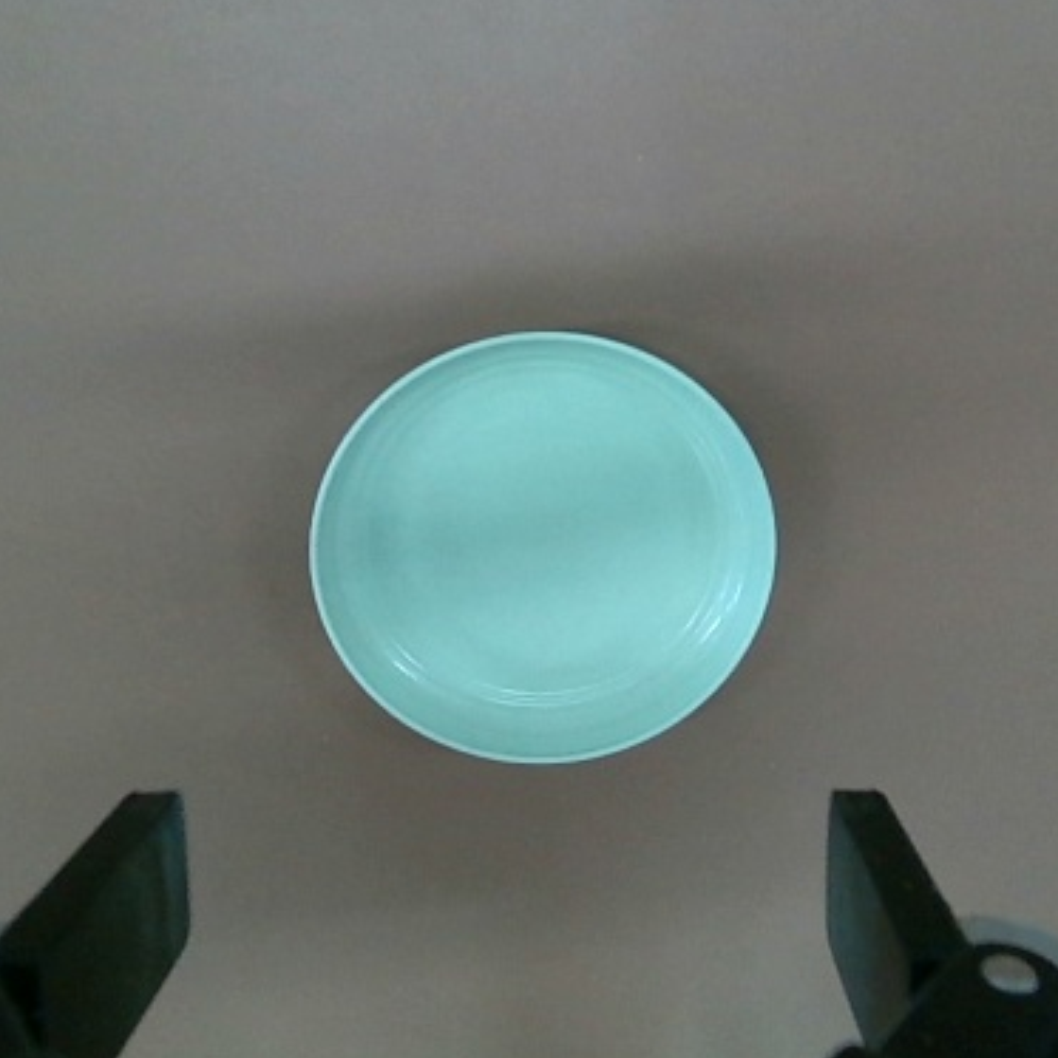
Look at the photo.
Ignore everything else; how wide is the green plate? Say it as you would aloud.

twenty centimetres

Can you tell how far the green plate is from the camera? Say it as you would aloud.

forty-nine centimetres

